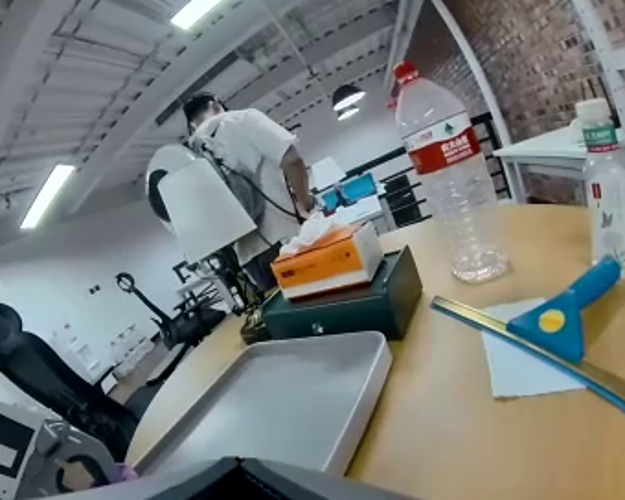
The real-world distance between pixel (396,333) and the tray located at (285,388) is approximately 14.5 centimeters.
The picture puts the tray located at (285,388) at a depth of 29.6 centimeters.
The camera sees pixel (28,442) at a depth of 12.1 centimeters.
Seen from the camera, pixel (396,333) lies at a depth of 31.5 centimeters.
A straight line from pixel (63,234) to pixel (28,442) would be 390.4 centimeters long.
